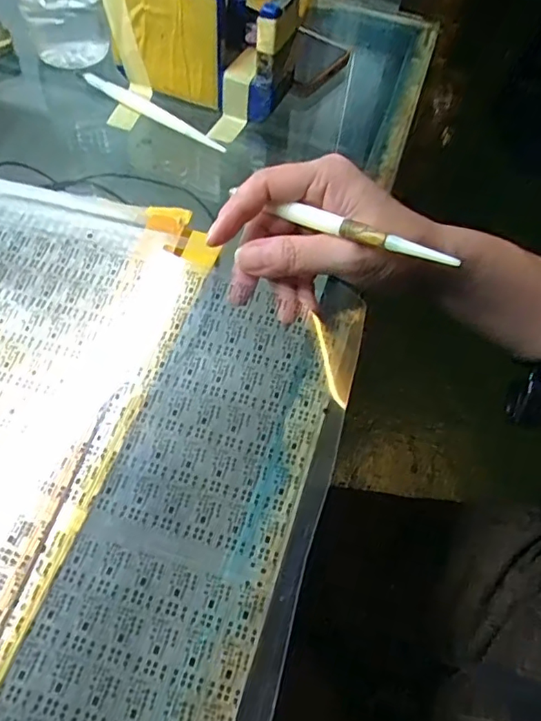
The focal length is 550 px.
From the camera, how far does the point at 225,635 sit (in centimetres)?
21.9

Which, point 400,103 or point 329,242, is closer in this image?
point 329,242

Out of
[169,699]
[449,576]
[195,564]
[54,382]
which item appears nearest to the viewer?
[169,699]

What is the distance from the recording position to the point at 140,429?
0.857 feet

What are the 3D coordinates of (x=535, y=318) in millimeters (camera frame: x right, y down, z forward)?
(163, -26, 334)

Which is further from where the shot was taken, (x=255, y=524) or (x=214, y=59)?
(x=214, y=59)

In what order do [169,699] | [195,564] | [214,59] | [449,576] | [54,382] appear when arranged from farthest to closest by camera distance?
[449,576]
[214,59]
[54,382]
[195,564]
[169,699]

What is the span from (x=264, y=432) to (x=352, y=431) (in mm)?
979

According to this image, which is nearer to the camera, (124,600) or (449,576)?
(124,600)

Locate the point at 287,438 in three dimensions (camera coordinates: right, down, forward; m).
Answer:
(0.008, 0.037, 0.258)

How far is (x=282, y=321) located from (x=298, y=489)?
0.285 feet

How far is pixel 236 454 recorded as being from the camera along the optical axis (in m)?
0.255

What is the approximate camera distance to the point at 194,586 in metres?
0.228

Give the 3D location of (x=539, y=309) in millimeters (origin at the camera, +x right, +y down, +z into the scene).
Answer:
(162, -31, 329)

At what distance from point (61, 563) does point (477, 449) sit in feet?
3.524

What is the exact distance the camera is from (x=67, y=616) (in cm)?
21.8

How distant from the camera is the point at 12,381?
0.271m

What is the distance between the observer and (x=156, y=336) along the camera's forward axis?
28.0cm

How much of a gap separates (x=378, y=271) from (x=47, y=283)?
7.00 inches

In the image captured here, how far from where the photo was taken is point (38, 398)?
26.7cm

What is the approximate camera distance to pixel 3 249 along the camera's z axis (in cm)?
30.8

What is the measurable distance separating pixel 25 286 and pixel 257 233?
0.129 metres

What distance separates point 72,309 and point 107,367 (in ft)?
0.135
